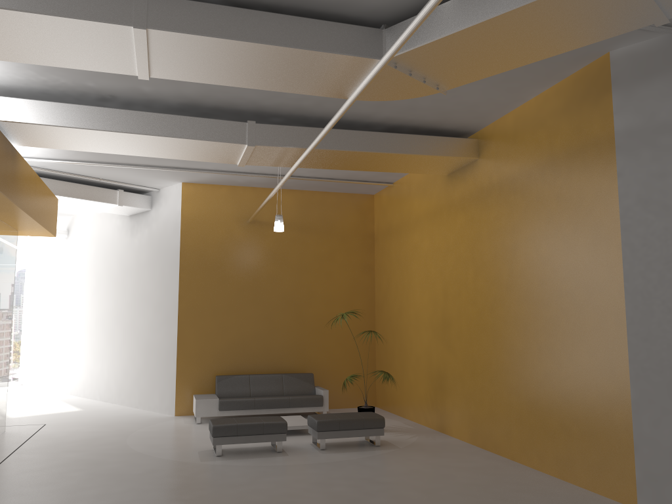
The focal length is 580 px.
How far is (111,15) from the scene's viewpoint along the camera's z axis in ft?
15.2

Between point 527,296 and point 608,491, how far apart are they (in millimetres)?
2329

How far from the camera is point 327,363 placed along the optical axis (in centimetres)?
1191

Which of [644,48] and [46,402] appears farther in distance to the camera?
[46,402]

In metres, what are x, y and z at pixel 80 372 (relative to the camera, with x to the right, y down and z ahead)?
(-6.12, 2.88, 13.94)

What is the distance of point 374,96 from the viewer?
20.1 feet

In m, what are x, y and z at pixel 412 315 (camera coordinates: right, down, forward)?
(1.38, 1.15, 10.49)

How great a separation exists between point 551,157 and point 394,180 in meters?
4.74

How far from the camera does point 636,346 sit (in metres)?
5.56

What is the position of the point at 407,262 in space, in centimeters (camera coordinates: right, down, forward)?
(133, 20, 1077)

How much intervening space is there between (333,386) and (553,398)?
5.92 metres

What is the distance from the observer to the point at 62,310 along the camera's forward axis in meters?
15.0

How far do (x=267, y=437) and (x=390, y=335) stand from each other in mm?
4261

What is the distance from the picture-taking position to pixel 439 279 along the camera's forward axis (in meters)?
9.51

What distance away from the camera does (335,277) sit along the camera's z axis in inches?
479

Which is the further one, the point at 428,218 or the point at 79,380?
the point at 79,380

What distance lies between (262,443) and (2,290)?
15.4 feet

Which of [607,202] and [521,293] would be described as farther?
[521,293]

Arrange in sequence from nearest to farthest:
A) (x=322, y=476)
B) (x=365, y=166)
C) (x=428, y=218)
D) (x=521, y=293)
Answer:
(x=322, y=476) → (x=521, y=293) → (x=365, y=166) → (x=428, y=218)

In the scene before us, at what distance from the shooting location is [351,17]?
5299 mm

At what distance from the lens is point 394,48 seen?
14.2 ft

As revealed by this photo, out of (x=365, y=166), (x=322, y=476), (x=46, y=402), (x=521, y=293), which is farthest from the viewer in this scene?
(x=46, y=402)

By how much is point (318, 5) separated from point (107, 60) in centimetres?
198
